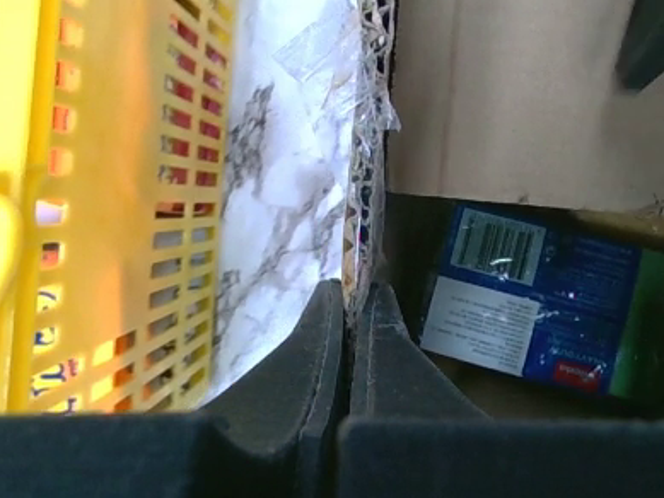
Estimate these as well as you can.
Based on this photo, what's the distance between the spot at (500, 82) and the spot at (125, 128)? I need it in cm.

16.5 centimeters

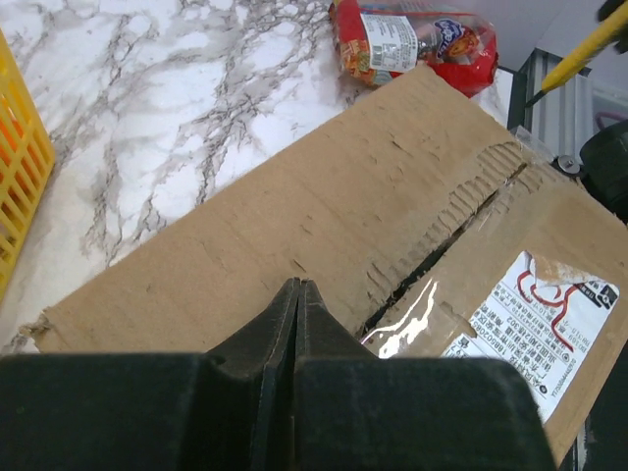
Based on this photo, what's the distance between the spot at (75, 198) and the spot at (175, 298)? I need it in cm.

28.8 centimeters

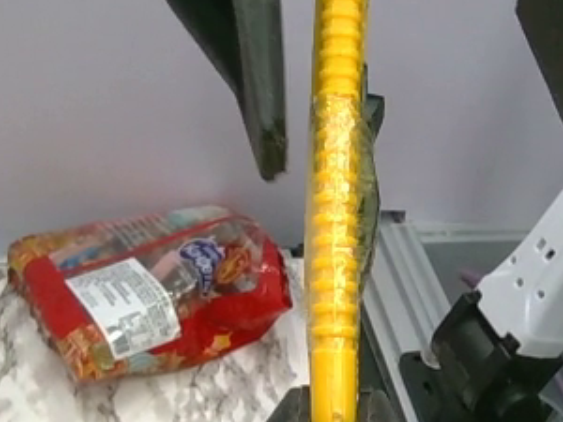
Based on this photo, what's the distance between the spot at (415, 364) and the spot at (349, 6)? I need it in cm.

55.7 centimeters

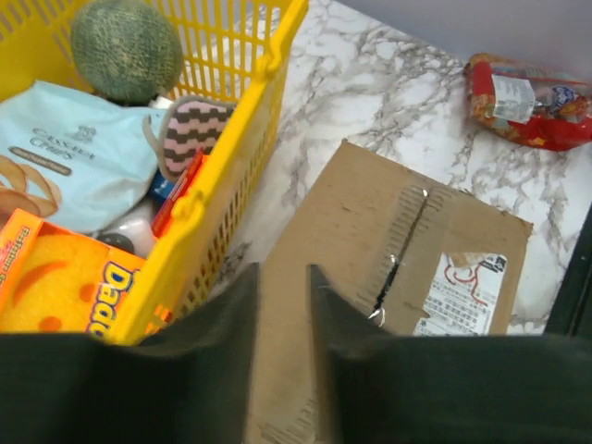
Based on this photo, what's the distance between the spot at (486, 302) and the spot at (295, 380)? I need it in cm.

15.8 centimeters

